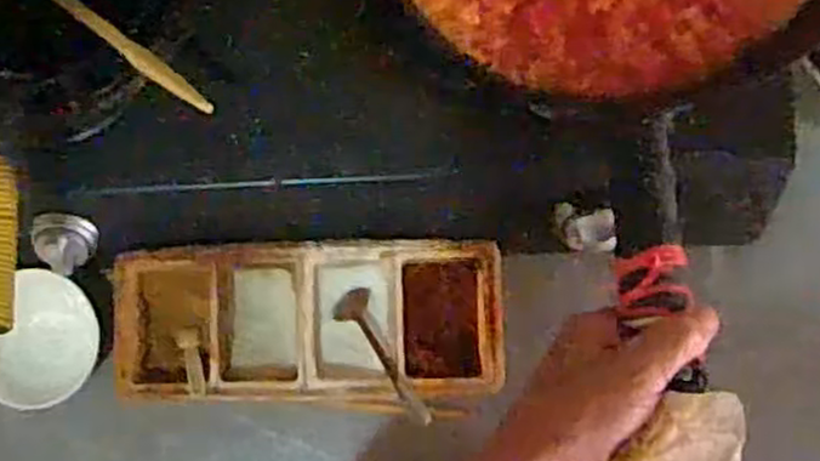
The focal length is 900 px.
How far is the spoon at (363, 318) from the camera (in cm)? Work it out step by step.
Edge pixels: (354, 288), (422, 424)
Real span across the line of sight ≈ 12.0 cm
Apparent span = √((422 - 354)² + (424 - 288)²) = 152 px
Distance = focal length × real span / apparent span = 900 × 12.0 / 152 = 71.1 cm
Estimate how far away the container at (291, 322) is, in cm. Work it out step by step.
Edge pixels: (112, 325), (504, 325)
Real span across the line of sight ≈ 32.1 cm
Apparent span = 504 - 112 = 392 px
Distance = focal length × real span / apparent span = 900 × 32.1 / 392 = 73.7 cm
